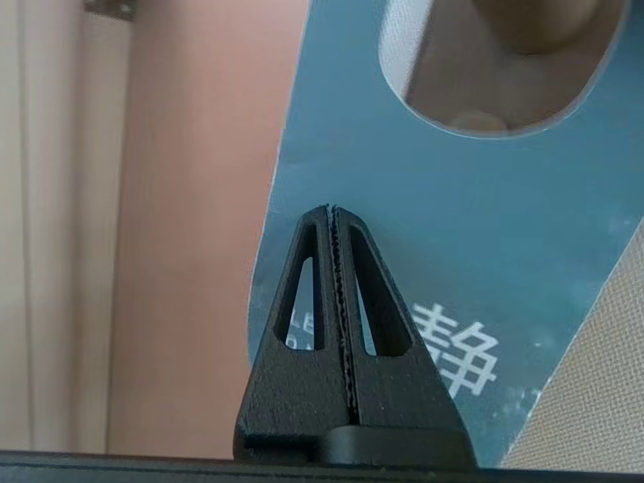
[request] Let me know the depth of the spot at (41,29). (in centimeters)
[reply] about 33.3 cm
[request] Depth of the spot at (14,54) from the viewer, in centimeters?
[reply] about 32.2 cm
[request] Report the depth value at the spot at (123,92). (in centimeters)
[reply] about 44.5 cm
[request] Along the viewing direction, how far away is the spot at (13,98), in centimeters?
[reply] about 33.3 cm
